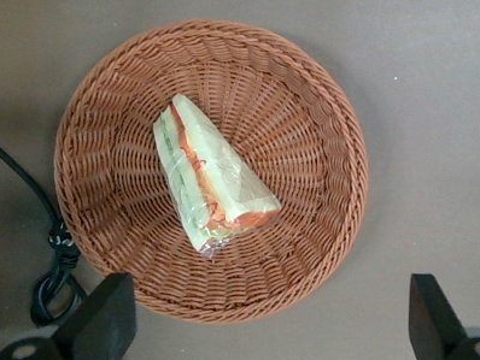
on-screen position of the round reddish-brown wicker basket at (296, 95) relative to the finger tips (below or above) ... above
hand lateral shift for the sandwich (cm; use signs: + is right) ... -6.9
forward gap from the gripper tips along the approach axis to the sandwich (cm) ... 22.3
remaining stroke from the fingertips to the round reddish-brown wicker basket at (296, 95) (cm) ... 31.4
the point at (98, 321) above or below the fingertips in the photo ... below
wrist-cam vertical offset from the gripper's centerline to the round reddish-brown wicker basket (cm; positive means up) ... +3.7
